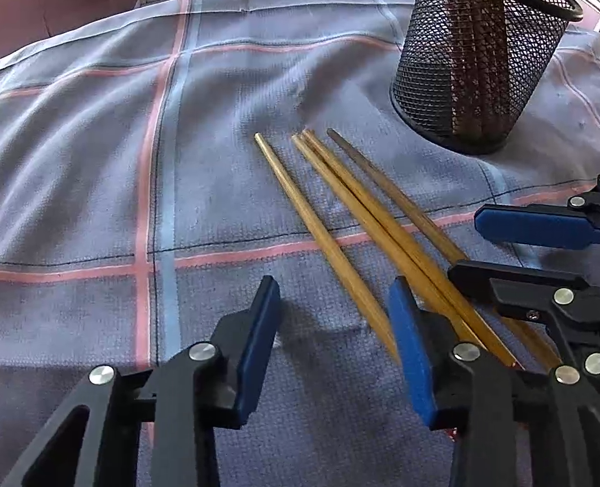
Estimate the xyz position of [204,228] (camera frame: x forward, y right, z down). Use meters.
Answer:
(0.142, -0.040, -0.006)

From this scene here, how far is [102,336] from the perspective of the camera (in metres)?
0.117

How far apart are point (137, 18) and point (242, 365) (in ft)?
0.895

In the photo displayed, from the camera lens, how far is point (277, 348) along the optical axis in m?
0.121

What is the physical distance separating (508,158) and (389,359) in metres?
0.134

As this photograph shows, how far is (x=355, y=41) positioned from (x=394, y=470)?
24.4cm

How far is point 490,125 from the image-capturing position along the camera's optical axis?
155 mm

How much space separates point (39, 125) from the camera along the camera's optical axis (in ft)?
0.538

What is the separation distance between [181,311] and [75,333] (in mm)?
48

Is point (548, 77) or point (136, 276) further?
point (548, 77)

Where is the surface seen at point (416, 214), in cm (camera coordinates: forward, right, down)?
(14.9, 5.2, -1.3)

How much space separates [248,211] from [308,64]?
0.109 meters

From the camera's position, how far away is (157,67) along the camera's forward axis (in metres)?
0.189

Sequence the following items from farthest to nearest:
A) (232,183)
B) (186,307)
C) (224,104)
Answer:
(224,104) > (232,183) > (186,307)

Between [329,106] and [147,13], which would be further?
[147,13]

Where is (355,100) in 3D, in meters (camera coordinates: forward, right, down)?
(0.183, 0.031, -0.080)

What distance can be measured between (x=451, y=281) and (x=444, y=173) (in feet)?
0.202

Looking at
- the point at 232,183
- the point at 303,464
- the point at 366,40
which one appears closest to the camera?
the point at 303,464

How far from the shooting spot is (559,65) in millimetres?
223

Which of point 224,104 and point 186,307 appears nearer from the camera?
point 186,307

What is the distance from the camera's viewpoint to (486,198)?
155mm

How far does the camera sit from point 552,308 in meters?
0.087

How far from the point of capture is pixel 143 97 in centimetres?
17.6
